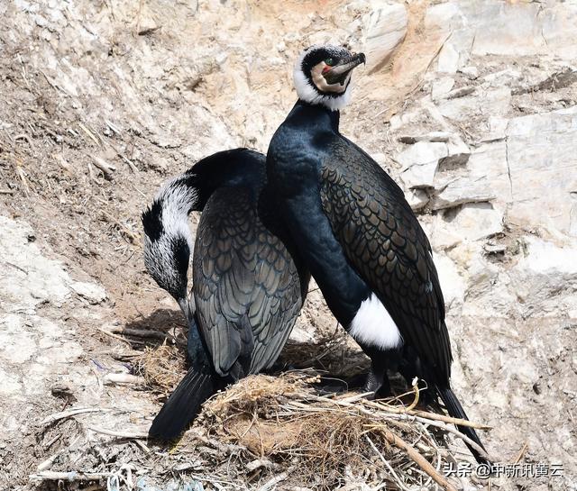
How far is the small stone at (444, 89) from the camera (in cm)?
1262.5
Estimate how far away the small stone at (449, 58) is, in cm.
1288.3
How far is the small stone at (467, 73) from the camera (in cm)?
1272.7
